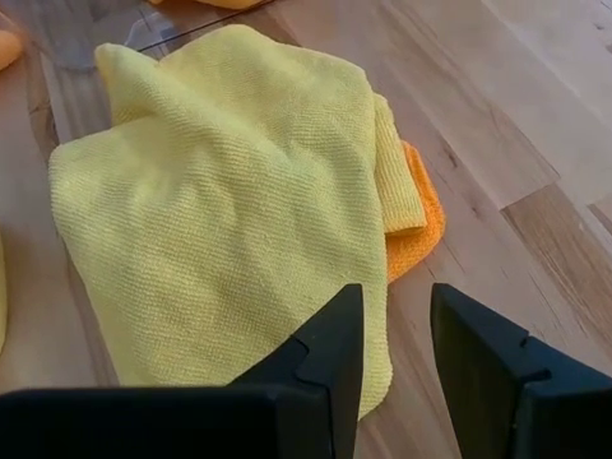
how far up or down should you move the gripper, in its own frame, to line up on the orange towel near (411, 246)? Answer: Down: 1.0 in.
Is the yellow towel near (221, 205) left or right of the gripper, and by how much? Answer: Left: 2.9 in.
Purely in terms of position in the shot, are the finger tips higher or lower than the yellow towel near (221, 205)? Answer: Lower.
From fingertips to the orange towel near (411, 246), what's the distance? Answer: 3.9 in.
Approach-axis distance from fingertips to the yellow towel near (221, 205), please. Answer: 3.0 in.
